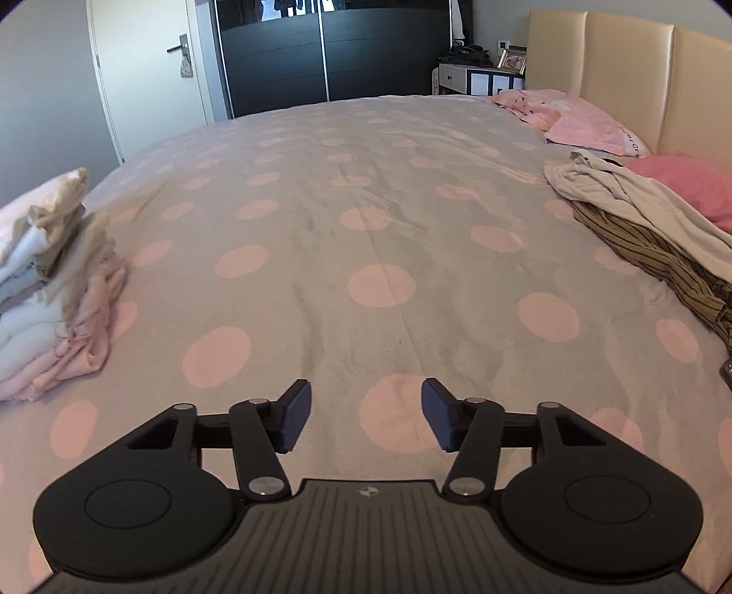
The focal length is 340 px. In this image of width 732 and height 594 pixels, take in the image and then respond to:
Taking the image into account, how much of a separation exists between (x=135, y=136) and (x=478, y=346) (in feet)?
9.225

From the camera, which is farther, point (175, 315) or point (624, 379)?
point (175, 315)

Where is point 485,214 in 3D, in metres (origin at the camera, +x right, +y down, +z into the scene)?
(0.176, -0.133, 0.475)

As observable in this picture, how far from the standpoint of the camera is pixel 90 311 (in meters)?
0.288

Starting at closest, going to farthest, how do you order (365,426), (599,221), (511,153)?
(365,426), (599,221), (511,153)

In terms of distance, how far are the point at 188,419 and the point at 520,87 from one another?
80.80 inches

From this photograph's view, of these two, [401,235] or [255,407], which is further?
[401,235]

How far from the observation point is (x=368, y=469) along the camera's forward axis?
0.215 m

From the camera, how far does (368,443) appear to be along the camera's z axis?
0.230 m

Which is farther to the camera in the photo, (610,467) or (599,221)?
(599,221)

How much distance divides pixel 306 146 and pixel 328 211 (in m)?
0.394

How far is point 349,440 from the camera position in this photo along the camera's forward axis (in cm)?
23.3

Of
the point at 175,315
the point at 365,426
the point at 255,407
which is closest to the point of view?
the point at 255,407

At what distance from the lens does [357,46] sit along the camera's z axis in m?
1.865

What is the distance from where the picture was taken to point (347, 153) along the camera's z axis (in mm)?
717

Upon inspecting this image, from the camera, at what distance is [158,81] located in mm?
1704

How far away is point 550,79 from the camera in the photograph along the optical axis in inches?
47.20

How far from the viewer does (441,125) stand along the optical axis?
89.7 cm

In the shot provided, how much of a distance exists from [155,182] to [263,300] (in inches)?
26.12

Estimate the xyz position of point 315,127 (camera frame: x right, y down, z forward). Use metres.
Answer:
(-0.158, -0.542, 0.948)

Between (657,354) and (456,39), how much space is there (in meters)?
2.564

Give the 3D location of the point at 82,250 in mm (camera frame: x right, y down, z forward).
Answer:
(-339, -64, 299)

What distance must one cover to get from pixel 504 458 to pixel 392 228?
0.325 m
